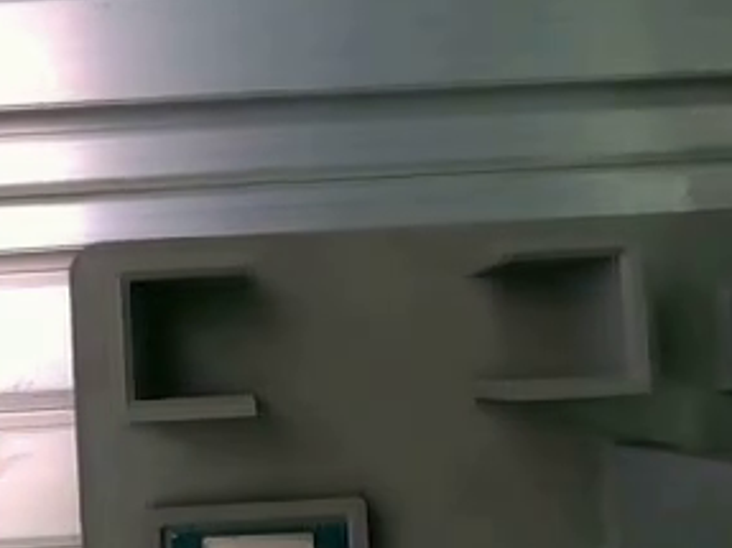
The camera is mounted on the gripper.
Query: Tell me how far into the scene pixel <595, 8> sits, measured from the camera. Measure in cm. Round it. Leave out the unit.
Result: 30
Query: Work out how far pixel <235, 539> is from the camera's viewpoint. Measure in cm. Round it. Leave out the unit.
Result: 25
Query: Camera-to-pixel <376, 330> range? Measure in cm. Round it. Leave out the unit.
Result: 28
Query: From the camera, how far is pixel <75, 8>? Measure in cm. Round it. Leave out the unit.
Result: 28
Query: Distance, pixel <595, 8> to pixel <167, 126>? Measure in cm. Round it. Leave out the unit.
Result: 13
Query: Depth reading at pixel <488, 189>? Measure in cm. Round it. Leave out the unit.
Result: 29
